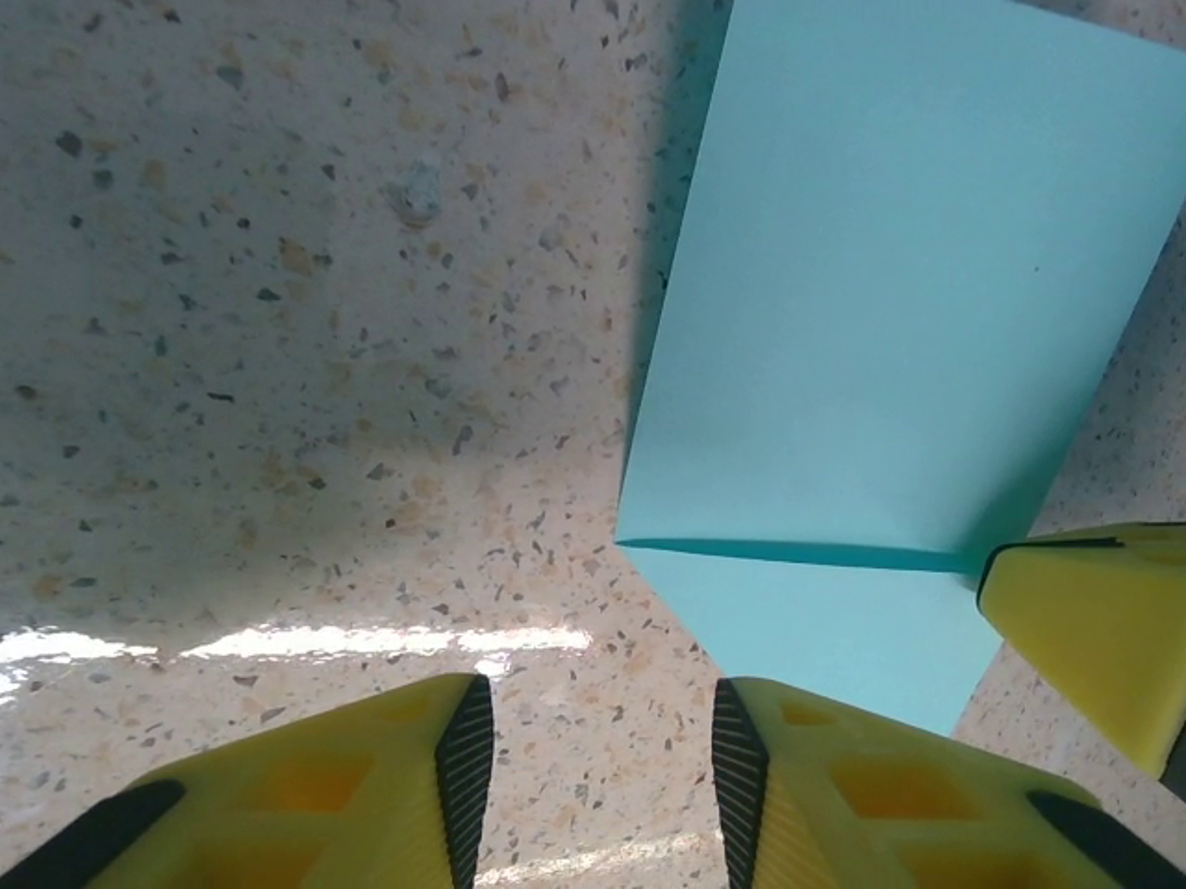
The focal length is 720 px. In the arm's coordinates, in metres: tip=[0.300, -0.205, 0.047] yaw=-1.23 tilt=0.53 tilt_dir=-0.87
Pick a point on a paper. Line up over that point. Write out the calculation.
Paper: pixel (940, 184)
Spot straight below the gripper: (500, 587)
Offset right in the picture ≈ 0.083 m
Offset up in the picture ≈ 0.067 m
Picture right, in the arm's axes = (cos(yaw), sin(yaw)) = (cos(-1.23), sin(-1.23)) = (0.334, -0.942)
Picture up, in the arm's axes = (-sin(yaw), cos(yaw)) = (0.942, 0.334)
Move = offset right × picture right + offset up × picture up = 0.083 × (0.334, -0.942) + 0.067 × (0.942, 0.334) = (0.091, -0.056) m
New position = tip + move = (0.300, -0.205) + (0.091, -0.056) = (0.391, -0.261) m
Length of the move = √(0.091² + (-0.056)²) = 0.107 m
Lined up before moving (within 0.02 m)? 0.107 ≥ 0.02, so no
